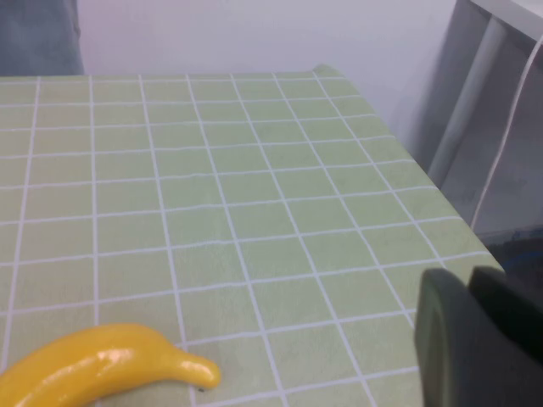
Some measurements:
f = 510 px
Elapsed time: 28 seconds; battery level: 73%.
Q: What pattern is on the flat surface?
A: It has a grid of pale lines forming rectangles.
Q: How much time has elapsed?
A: 28 seconds
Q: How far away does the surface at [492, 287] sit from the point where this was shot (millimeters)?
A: Approximately 103 mm
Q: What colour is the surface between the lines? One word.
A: Green
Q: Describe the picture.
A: A yellow banana-shaped object lies on a green surface with a grid of pale lines, with a dark gripper part at the lower right.
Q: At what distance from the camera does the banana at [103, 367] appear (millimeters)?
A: Approximately 300 mm
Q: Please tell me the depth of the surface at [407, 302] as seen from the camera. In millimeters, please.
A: Approximately 411 mm
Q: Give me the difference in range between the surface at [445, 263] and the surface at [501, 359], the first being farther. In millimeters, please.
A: Approximately 378 mm
